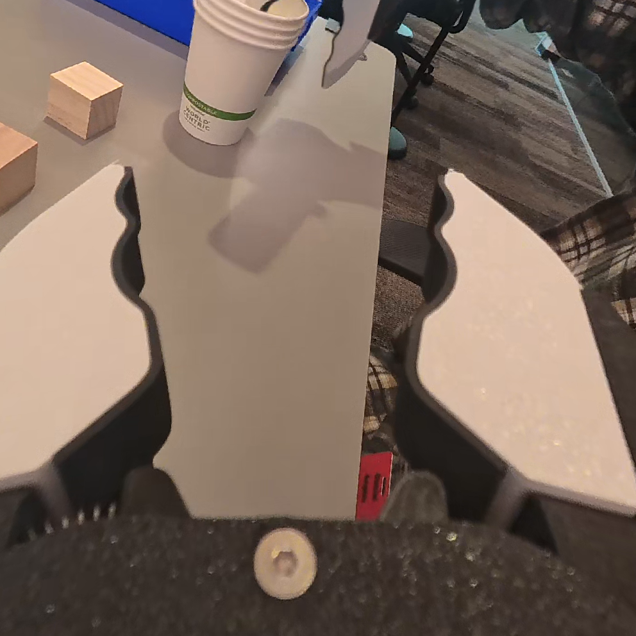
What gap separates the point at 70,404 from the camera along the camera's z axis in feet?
0.228

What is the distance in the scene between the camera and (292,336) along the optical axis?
360 mm

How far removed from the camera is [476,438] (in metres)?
0.071

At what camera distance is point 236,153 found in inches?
17.60

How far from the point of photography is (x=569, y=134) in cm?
297.0

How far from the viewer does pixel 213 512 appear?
0.919 ft

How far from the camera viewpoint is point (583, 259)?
46.4cm

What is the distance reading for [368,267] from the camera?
43.4 centimetres
